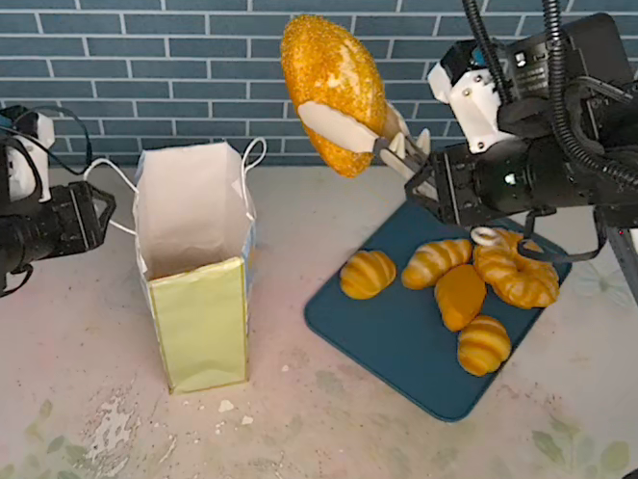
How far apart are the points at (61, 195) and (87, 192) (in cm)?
2.9
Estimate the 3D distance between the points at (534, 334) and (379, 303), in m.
0.225
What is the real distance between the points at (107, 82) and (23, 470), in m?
0.604
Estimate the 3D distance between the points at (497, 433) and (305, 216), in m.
0.452
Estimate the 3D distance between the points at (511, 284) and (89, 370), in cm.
61.5
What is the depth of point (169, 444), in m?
0.924
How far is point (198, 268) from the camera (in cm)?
77.5
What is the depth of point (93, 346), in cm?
102.3
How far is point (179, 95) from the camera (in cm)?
117.0
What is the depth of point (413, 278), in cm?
106.8
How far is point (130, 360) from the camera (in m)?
1.005
